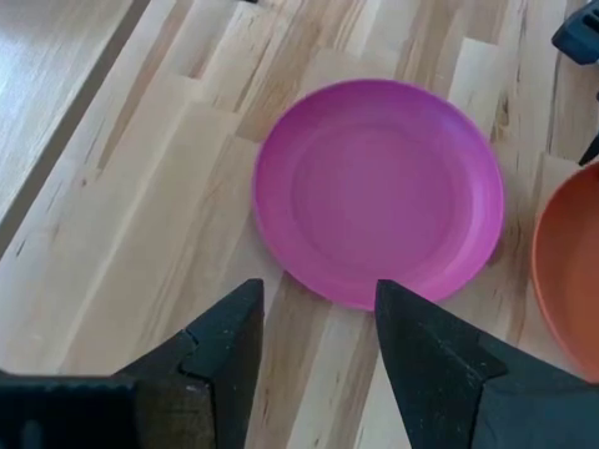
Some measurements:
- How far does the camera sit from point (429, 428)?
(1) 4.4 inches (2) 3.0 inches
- 2
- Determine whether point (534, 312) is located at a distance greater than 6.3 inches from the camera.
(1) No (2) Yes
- 2
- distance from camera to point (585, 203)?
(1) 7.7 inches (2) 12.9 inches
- 2
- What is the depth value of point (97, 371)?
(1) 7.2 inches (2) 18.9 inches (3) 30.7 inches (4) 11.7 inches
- 4
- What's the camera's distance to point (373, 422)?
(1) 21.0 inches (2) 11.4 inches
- 2
